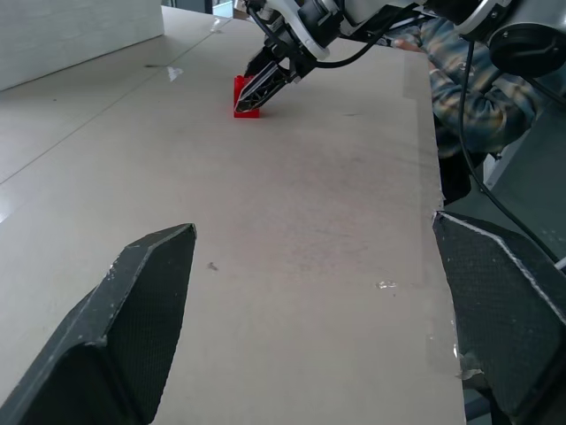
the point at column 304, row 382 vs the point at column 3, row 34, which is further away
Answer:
The point at column 3, row 34.
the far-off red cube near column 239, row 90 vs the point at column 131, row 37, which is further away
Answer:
The point at column 131, row 37.
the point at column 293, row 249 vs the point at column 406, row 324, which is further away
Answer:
The point at column 293, row 249.
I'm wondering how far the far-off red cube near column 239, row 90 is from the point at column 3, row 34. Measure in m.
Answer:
Approximately 0.274 metres.
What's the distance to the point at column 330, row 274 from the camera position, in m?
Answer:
Approximately 0.253 metres.
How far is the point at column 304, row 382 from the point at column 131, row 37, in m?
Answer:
Approximately 0.570 metres.
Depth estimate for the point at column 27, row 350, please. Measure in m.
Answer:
Approximately 0.200 metres.
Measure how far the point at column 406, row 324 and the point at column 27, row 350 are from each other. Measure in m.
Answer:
Approximately 0.231 metres.
